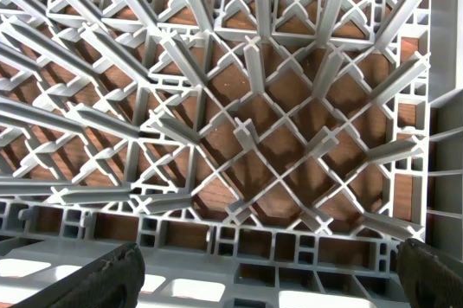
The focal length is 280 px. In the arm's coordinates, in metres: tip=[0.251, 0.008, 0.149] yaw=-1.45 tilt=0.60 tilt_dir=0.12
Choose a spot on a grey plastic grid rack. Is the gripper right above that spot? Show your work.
Grey plastic grid rack: at (87, 16)
Going straight down, the gripper lands at: (266, 218)
Gap right in the image ≈ -0.163 m
Gap up in the image ≈ 0.180 m
Image right, in the arm's axes = (cos(yaw), sin(yaw)) = (cos(-1.45), sin(-1.45)) = (0.121, -0.993)
Image up, in the arm's axes = (-sin(yaw), cos(yaw)) = (0.993, 0.121)
Move = gap right · image right + gap up · image up = -0.163 · (0.121, -0.993) + 0.180 · (0.993, 0.121) = (0.159, 0.184) m
Target = tip + move = (0.251, 0.008) + (0.159, 0.184) = (0.410, 0.192) m
Length of the move = √(0.159² + 0.184²) = 0.243 m
Lined up (within 0.02 m)? 0.243 ≥ 0.02, so no
